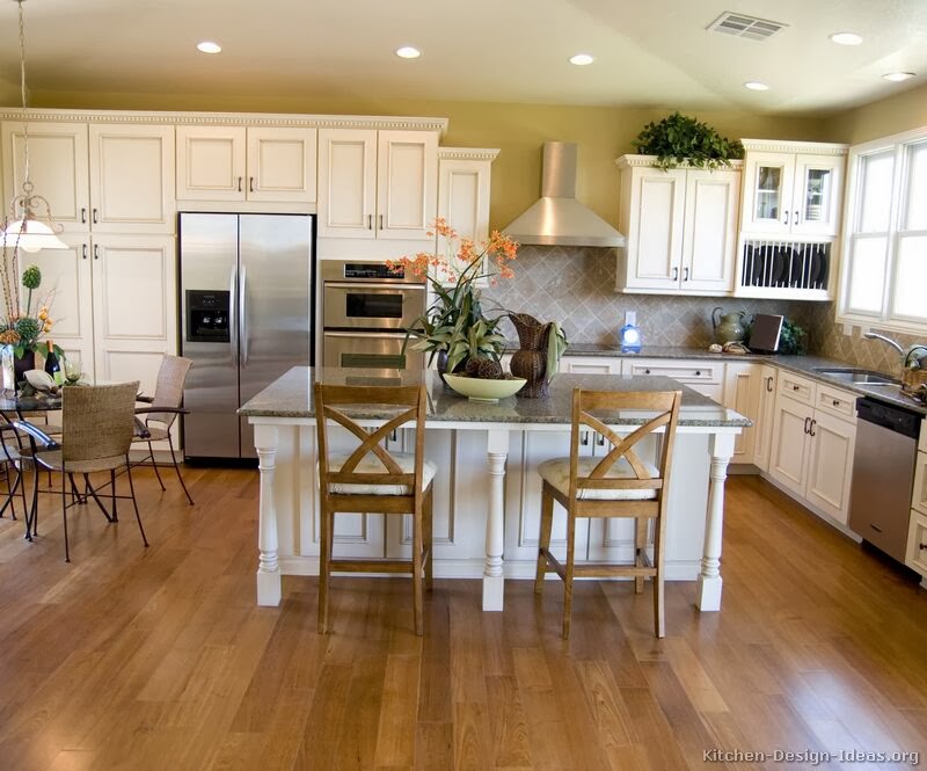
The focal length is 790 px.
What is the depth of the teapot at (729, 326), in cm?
593.4
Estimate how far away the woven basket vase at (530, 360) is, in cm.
348.0
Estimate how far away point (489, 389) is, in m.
3.367
